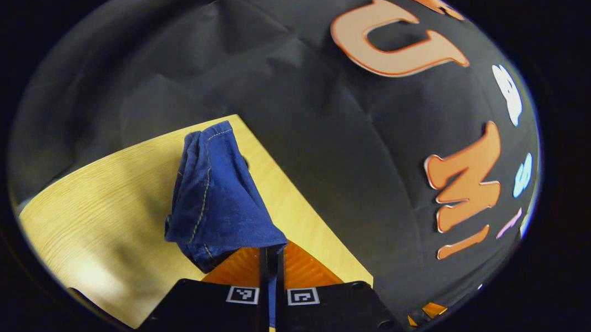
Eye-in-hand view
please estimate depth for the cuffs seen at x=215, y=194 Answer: 122 millimeters
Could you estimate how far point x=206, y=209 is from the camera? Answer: 112 millimeters
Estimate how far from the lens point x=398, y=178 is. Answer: 461 millimeters
